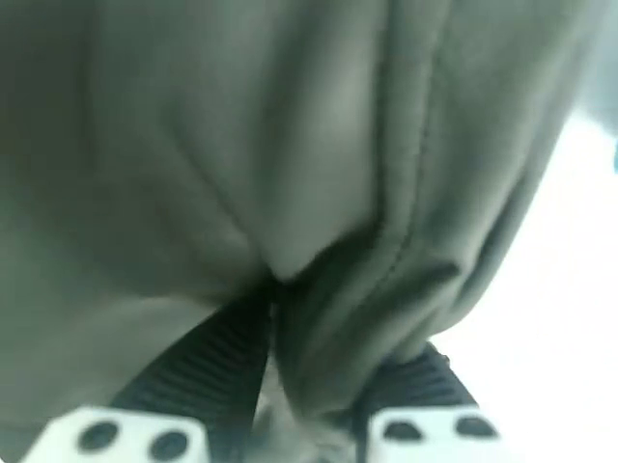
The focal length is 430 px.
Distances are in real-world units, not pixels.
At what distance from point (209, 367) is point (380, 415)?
1.47 inches

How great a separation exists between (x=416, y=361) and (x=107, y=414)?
2.40 inches

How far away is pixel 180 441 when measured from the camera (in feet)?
0.239

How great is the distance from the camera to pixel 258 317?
0.111 m

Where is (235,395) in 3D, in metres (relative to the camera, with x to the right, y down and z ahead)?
(-0.016, 0.032, 0.086)

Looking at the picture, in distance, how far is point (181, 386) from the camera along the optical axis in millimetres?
86

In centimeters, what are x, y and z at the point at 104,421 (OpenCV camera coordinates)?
(-3.6, 3.2, 7.3)

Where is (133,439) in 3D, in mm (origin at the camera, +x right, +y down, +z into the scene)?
(-30, 33, 70)

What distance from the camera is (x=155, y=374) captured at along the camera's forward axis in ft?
0.287

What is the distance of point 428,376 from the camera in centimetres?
9.0

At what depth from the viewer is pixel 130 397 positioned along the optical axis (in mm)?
82

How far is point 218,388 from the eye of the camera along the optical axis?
0.087 metres

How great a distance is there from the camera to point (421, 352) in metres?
0.098

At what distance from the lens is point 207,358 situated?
94 millimetres

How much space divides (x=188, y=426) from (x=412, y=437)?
0.038 meters

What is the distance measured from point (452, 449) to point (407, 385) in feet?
0.060
